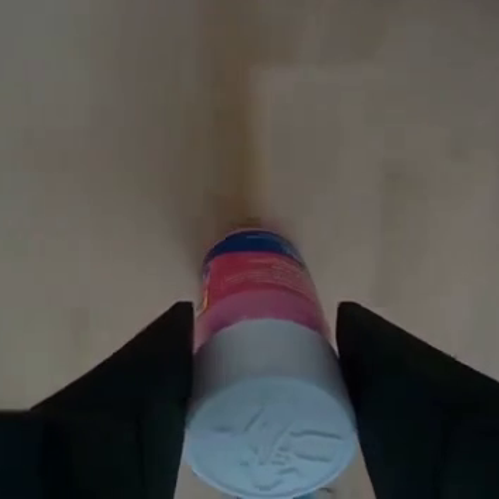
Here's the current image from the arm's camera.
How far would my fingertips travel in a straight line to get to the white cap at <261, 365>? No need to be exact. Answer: Approx. 0.03 meters
